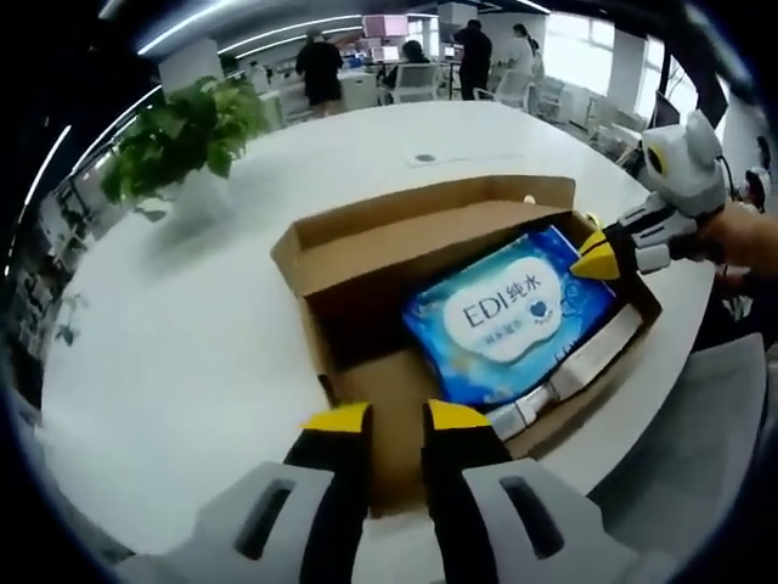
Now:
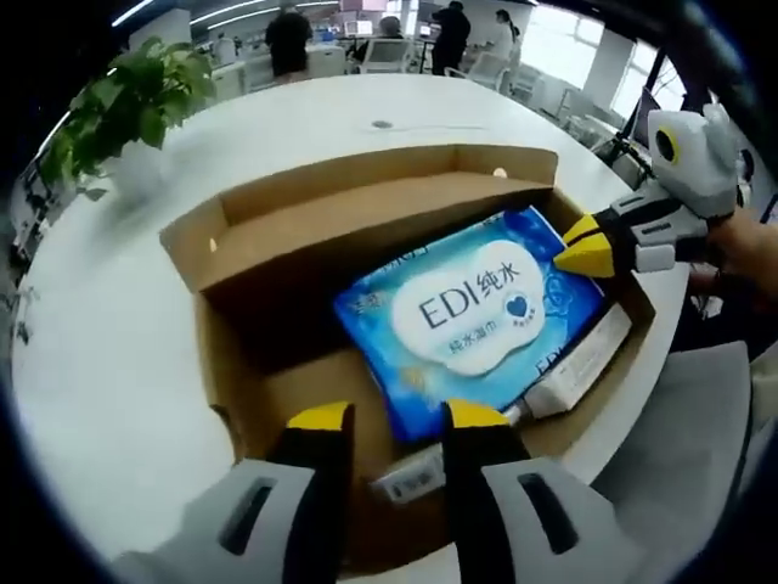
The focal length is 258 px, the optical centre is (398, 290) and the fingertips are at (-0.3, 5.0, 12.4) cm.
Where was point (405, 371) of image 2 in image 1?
[453, 359]
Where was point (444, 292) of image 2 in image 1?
[482, 300]
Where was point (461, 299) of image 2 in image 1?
[494, 305]
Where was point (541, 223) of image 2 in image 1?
[561, 240]
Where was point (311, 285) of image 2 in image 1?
[384, 295]
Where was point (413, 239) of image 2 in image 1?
[458, 260]
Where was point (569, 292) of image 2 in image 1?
[584, 295]
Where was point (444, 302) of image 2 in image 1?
[481, 307]
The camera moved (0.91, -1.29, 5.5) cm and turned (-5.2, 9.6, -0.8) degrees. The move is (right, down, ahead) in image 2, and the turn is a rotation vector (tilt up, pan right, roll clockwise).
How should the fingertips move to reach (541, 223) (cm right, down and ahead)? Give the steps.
Match in image 1: (561, 240)
Lens distortion: too large to triangulate
Depth ≈ 17.5 cm
Right of the camera ≈ 11.3 cm
Down from the camera ≈ -5.2 cm
From the fingertips = (right, down, depth) - fingertips = (11.3, -5.2, 17.5) - (-0.3, 5.0, 12.4) = (11.6, -10.2, 5.1) cm
Between the fingers? no
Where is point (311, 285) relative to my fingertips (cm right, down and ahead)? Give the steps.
Match in image 1: (384, 295)
Lens distortion: too large to triangulate
Depth ≈ 14.8 cm
Right of the camera ≈ -5.2 cm
Down from the camera ≈ -0.3 cm
From the fingertips = (right, down, depth) - fingertips = (-5.2, -0.3, 14.8) - (-0.3, 5.0, 12.4) = (-4.9, -5.3, 2.4) cm
Between the fingers? no
